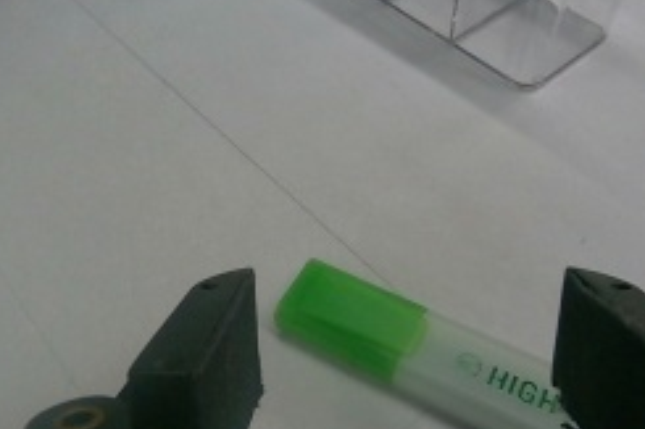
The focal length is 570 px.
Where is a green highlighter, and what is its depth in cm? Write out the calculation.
Position in the image: (456, 369)
Endpoints: (444, 411), (481, 336)
Span in the image = √((481 - 444)² + (411 - 336)²) = 84 px
Actual span ≈ 2.3 cm
Distance from the camera = focal length × actual span / span in the image = 570 × 2.3 / 84 = 15.6 cm
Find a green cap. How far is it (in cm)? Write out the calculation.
Position in the image: (348, 317)
Endpoints: (291, 289), (415, 349)
Span in the image = √((415 - 291)² + (349 - 289)²) = 138 px
Actual span ≈ 4.0 cm
Distance from the camera = focal length × actual span / span in the image = 570 × 4.0 / 138 = 16.5 cm
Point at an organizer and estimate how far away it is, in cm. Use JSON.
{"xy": [522, 11], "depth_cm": 22.7}
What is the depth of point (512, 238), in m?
0.194
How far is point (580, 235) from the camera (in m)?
0.194
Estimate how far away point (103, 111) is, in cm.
22.9
